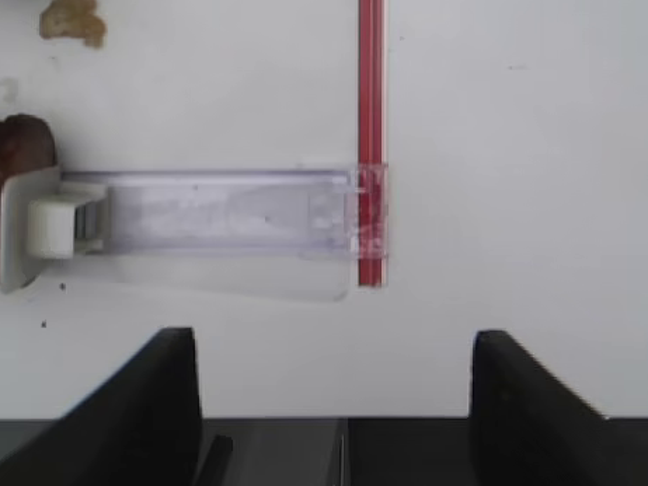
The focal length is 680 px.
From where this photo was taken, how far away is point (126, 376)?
0.100 m
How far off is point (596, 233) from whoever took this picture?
0.283 m
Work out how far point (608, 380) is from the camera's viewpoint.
0.296 m
